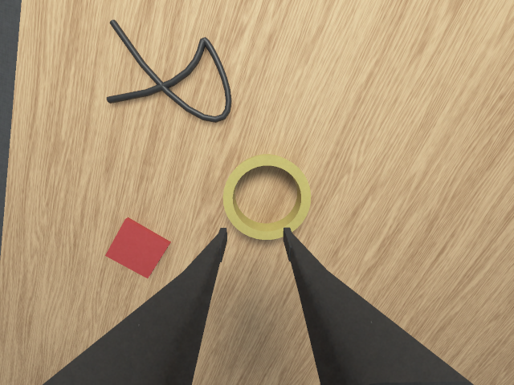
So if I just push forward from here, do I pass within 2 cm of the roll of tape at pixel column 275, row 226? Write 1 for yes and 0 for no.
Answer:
0
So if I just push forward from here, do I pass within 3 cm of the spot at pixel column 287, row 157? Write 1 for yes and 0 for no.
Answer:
0
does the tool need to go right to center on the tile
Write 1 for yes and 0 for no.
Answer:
0
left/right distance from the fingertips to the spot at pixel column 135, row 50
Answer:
That's 12.1 cm left.
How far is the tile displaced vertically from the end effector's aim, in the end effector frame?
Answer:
Move 6.9 cm down.
